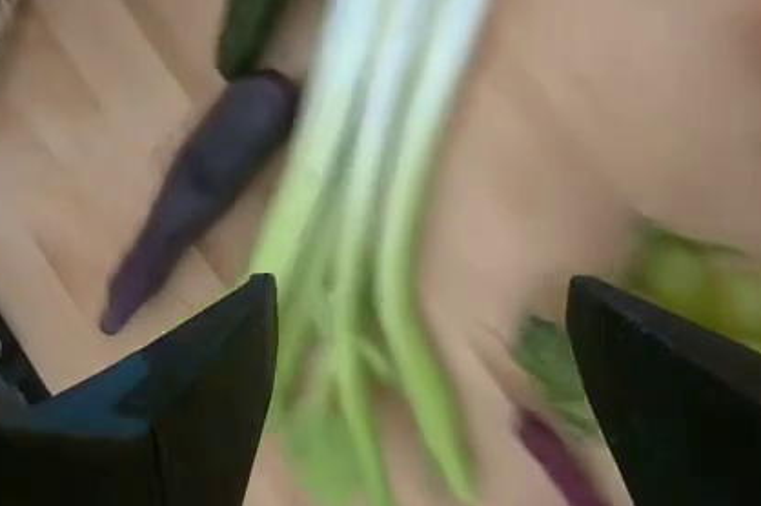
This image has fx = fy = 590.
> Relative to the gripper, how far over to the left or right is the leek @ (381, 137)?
Measured left/right from the fingertips, the leek @ (381, 137) sits 0.8 cm left.
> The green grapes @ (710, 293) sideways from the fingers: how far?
The side offset from the fingertips to the green grapes @ (710, 293) works out to 10.0 cm right.
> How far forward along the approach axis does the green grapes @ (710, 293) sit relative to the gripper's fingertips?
Counting only the direction the gripper points, the green grapes @ (710, 293) are ahead of the jaw tips by 7.4 cm.
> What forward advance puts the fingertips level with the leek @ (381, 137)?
In the gripper's forward direction, the gap from the tips to the leek @ (381, 137) measures 13.6 cm.
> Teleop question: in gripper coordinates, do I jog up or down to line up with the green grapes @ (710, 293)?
To aim directly at the green grapes @ (710, 293), the end effector must shift, in its own frame, down.
